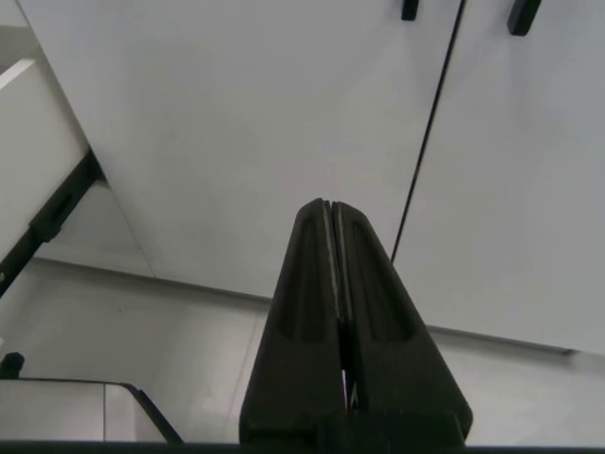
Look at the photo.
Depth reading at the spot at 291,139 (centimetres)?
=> Maybe 45.4 cm.
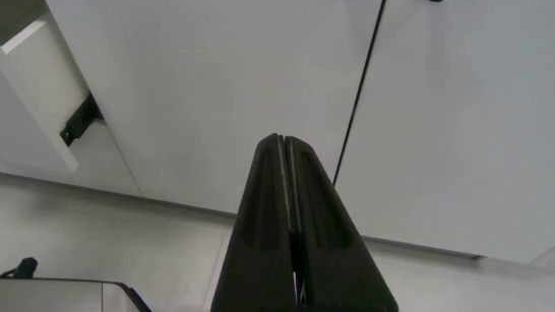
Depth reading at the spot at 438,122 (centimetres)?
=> Maybe 46.7 cm.
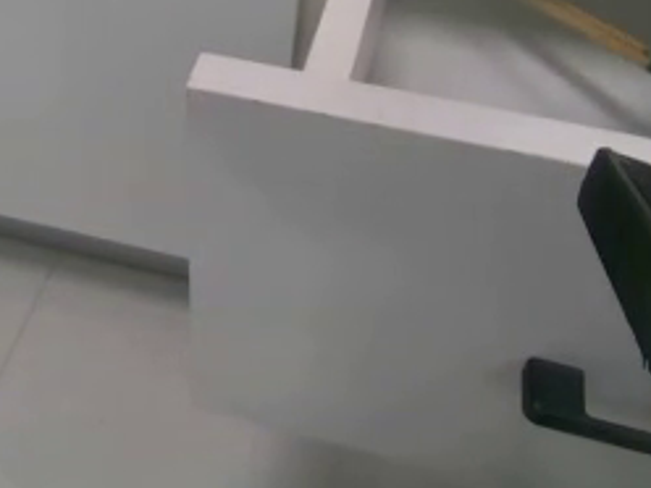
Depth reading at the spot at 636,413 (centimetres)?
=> Maybe 34.3 cm.
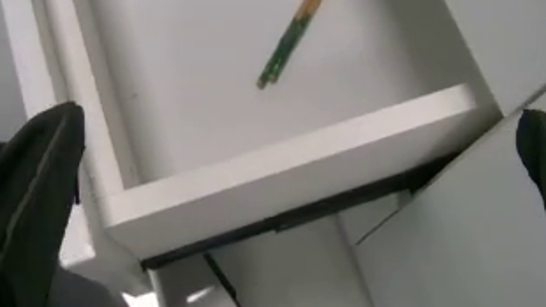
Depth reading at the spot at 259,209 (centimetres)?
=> Maybe 43.0 cm.
